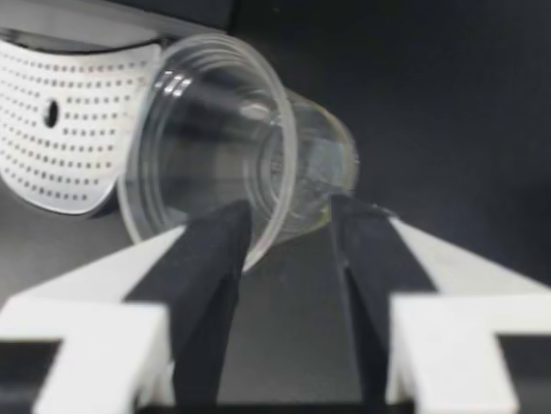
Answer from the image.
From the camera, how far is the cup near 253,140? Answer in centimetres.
The camera is 26.7 centimetres from the cup near 253,140.
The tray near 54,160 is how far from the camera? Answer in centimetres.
Close to 35.4 centimetres.
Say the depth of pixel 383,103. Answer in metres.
Maybe 0.250 metres.
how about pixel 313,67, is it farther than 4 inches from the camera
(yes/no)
yes
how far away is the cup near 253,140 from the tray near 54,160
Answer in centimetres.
I'd say 14.9 centimetres.
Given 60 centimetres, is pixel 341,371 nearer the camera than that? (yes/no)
yes
